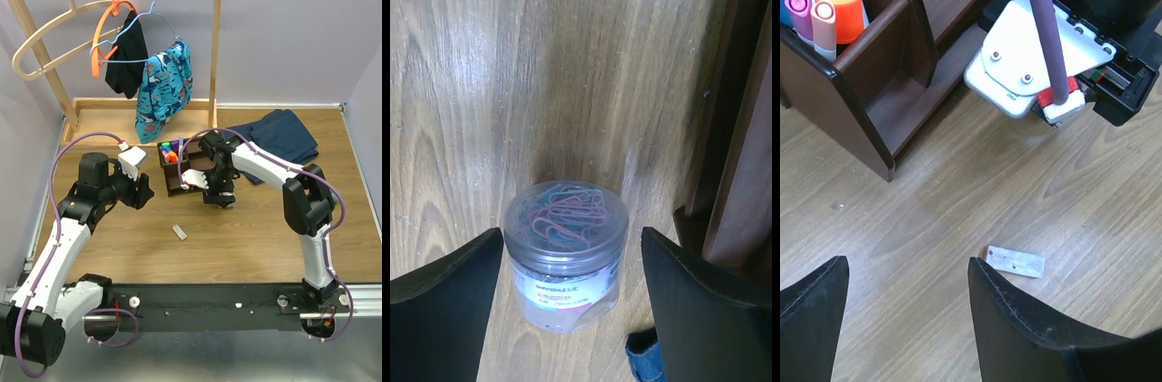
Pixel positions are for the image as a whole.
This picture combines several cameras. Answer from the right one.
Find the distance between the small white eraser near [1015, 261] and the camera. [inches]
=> Roughly 12.8 inches.
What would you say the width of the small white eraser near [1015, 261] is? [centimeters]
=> Roughly 2.1 centimeters.
